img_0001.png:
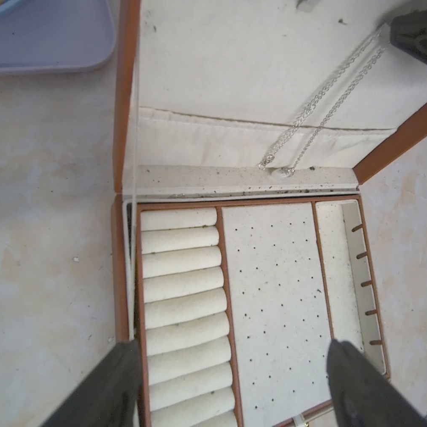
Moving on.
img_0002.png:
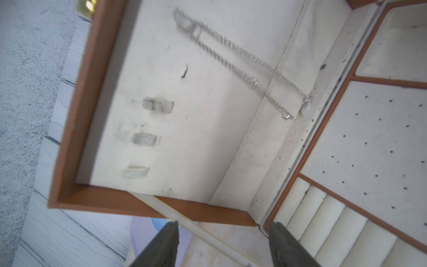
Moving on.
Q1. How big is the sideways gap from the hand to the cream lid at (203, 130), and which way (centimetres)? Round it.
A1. 1 left

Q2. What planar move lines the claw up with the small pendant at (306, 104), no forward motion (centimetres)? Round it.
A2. 9 right and 5 up

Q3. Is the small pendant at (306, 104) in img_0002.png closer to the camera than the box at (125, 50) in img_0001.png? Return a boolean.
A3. false

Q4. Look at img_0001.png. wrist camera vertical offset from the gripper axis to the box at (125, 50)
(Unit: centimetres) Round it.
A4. 8 up

